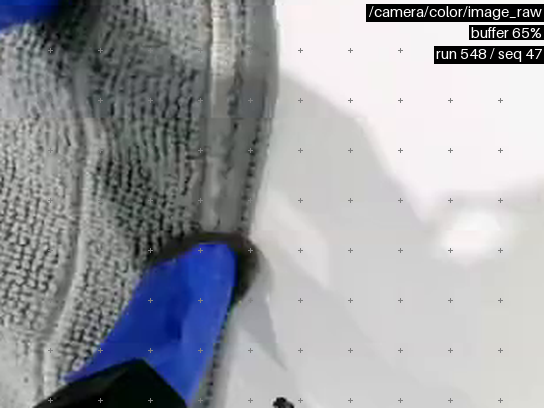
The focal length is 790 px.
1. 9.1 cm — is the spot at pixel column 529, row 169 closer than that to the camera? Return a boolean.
False
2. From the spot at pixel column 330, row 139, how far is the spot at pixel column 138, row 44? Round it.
4 cm
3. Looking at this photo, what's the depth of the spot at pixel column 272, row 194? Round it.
14 cm
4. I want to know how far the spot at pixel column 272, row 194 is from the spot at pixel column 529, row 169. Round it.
4 cm
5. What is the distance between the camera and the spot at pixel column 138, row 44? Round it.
15 cm
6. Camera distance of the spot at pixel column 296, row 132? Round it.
14 cm
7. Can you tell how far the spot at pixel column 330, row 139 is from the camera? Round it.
13 cm
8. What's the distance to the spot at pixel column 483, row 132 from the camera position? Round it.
12 cm
